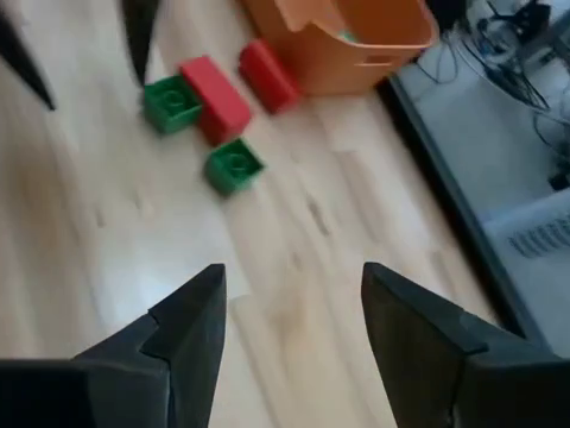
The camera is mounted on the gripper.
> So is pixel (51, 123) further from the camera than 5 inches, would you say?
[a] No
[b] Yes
b
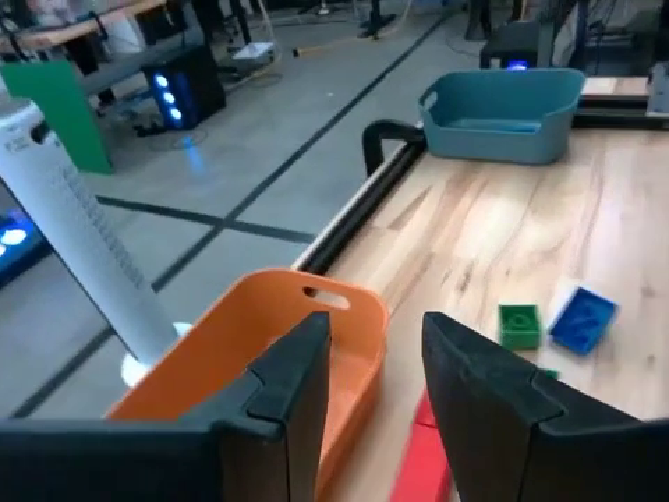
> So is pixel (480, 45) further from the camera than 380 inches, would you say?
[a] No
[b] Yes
a
